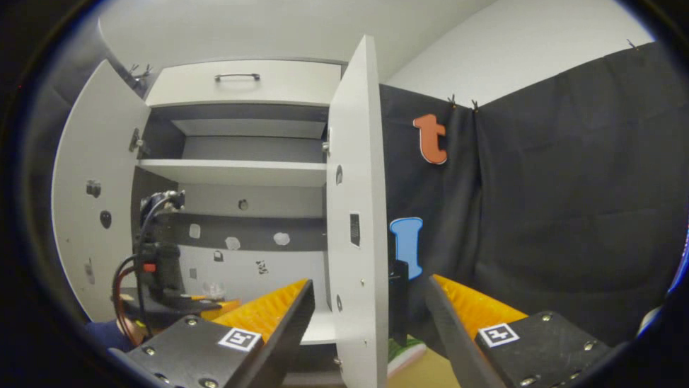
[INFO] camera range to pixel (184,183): 59.3 centimetres.
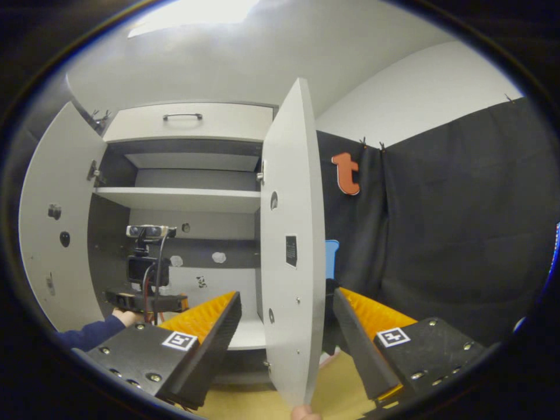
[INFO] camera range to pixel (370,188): 104.6 centimetres.
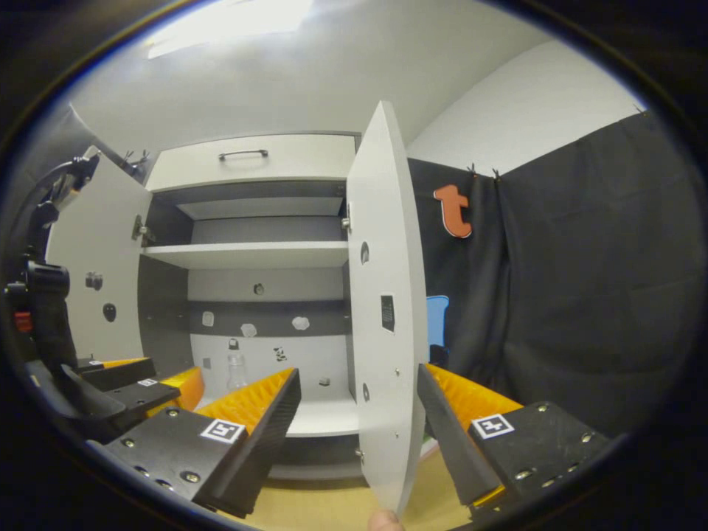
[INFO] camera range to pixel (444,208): 96.8 centimetres.
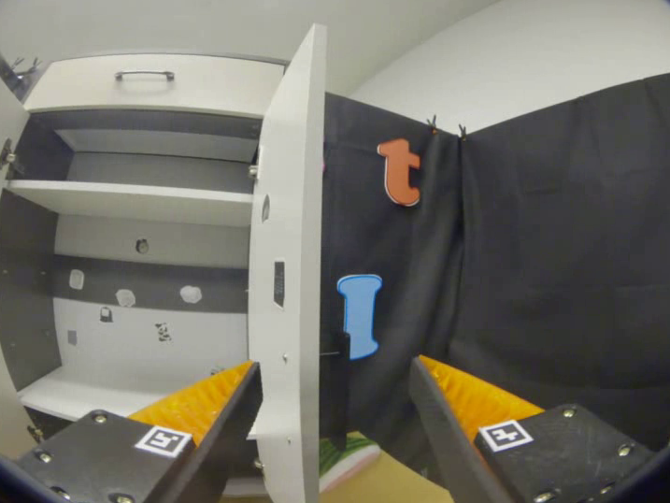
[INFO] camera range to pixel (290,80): 30.8 centimetres.
